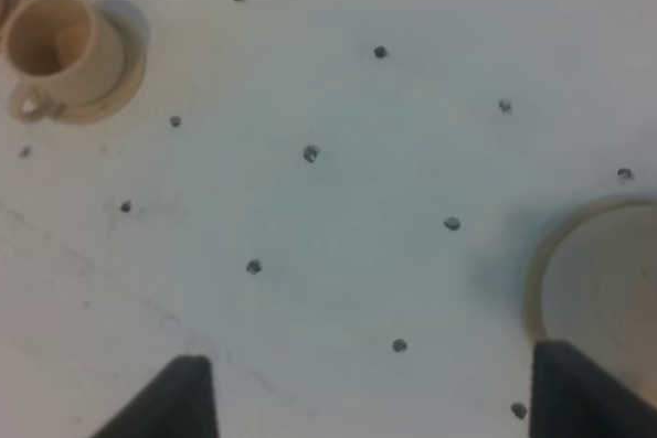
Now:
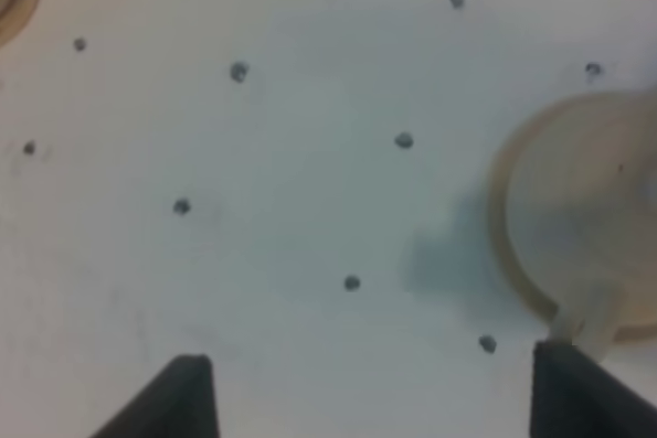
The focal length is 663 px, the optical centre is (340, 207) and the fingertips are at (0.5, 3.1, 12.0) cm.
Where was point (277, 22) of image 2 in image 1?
[346, 113]
